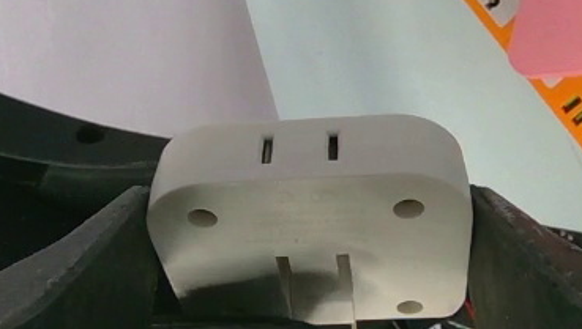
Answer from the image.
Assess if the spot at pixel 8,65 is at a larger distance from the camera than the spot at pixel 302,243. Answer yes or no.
yes
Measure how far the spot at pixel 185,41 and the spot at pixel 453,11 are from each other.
16.4 in
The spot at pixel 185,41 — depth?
32.9 in
